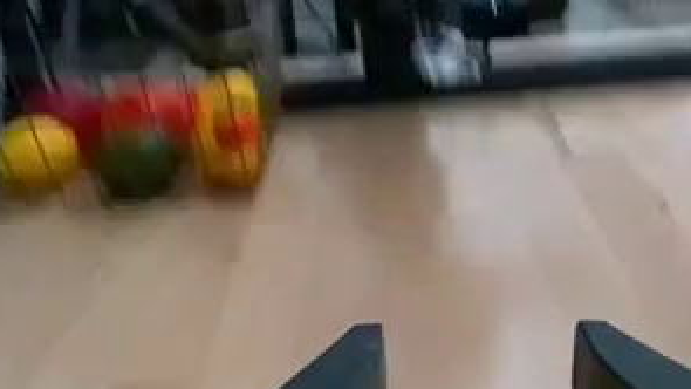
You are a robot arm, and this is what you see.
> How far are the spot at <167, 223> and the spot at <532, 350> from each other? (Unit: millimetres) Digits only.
273
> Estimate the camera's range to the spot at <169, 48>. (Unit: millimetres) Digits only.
799
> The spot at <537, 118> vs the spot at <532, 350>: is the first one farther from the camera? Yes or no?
yes
